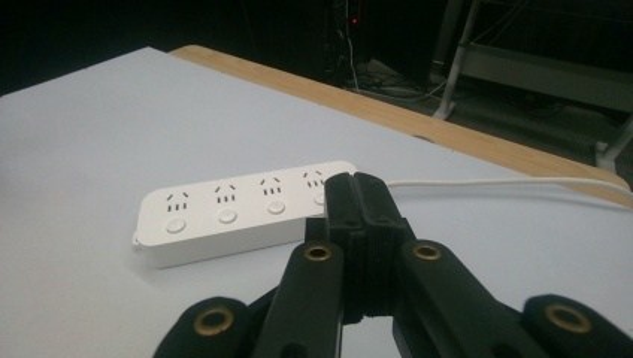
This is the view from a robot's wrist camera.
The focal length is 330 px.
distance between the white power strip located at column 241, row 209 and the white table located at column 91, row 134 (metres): 0.27
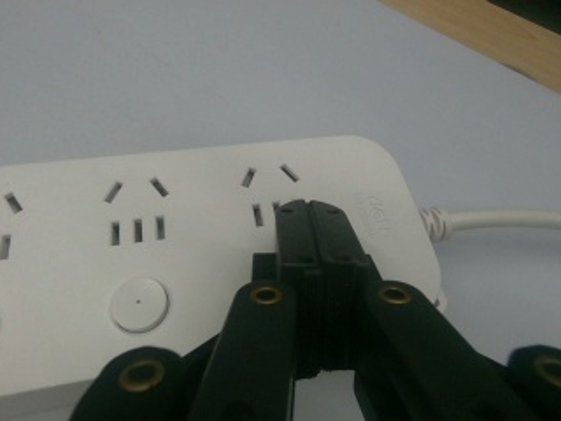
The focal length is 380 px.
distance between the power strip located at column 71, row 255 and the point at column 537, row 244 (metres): 0.18
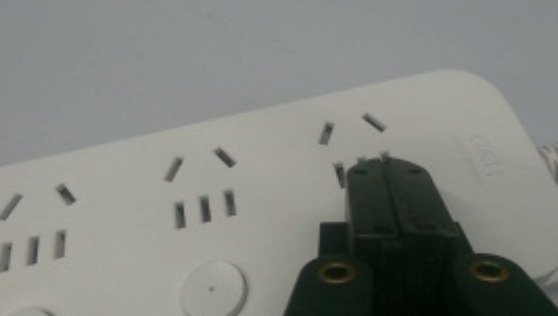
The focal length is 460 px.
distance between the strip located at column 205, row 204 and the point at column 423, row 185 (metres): 0.06
